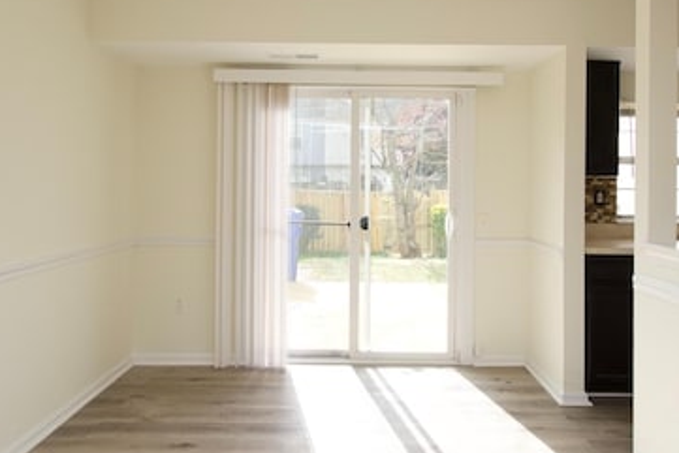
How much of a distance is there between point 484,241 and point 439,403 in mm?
1155

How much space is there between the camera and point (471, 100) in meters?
3.61

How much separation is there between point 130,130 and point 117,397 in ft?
5.77

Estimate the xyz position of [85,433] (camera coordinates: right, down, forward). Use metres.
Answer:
(-1.31, 1.05, 2.92)

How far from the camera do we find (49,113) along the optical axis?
2.71 metres

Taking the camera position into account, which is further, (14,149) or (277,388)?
(277,388)

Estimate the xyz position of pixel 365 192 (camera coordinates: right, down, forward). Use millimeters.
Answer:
(200, -260, 3788)

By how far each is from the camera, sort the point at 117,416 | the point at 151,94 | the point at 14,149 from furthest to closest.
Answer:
the point at 151,94
the point at 117,416
the point at 14,149

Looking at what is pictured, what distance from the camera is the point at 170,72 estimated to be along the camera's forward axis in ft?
12.2

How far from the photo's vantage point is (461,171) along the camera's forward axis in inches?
145

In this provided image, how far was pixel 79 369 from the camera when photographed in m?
3.23

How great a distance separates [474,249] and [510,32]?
1524 millimetres

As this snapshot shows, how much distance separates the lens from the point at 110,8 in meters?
3.04

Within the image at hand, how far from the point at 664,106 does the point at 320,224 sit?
7.65ft

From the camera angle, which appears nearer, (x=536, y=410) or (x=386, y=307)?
(x=536, y=410)

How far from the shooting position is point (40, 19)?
257 cm

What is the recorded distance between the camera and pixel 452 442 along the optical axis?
2.79 meters

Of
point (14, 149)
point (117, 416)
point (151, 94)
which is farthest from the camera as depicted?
point (151, 94)

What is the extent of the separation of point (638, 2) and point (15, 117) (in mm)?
2898

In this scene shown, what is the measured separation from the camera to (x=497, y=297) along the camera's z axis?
3.80m

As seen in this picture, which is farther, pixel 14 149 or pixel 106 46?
pixel 106 46

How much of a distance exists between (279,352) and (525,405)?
1.64m

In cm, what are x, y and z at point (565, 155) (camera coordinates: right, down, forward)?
(135, -43, 303)
